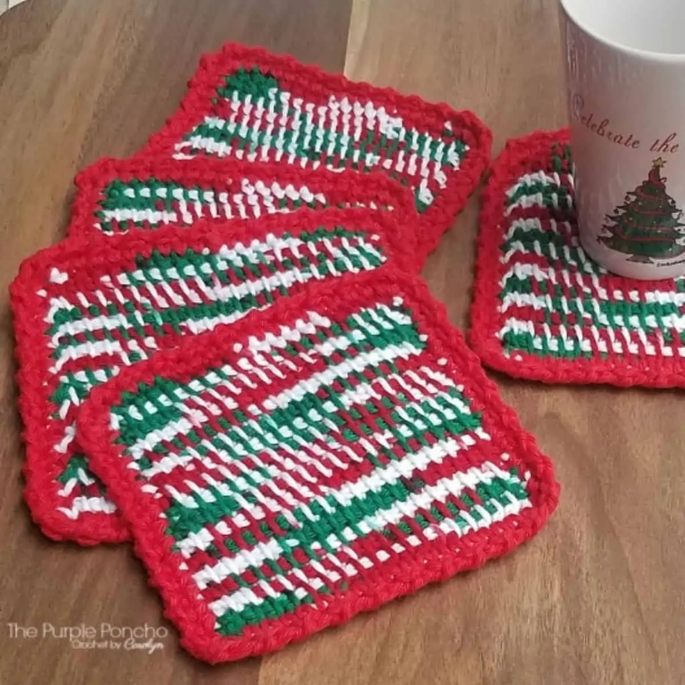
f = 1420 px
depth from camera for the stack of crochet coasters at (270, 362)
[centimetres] I'd say 43.2 cm.
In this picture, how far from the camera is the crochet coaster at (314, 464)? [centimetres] Depth: 41.1 cm.
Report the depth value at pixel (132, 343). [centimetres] Maybe 44.1 cm.
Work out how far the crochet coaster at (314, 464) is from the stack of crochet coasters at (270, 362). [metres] It's about 0.039 m.
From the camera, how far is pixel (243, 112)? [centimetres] 51.5 cm from the camera.
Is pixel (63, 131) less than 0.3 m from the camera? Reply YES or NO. NO.
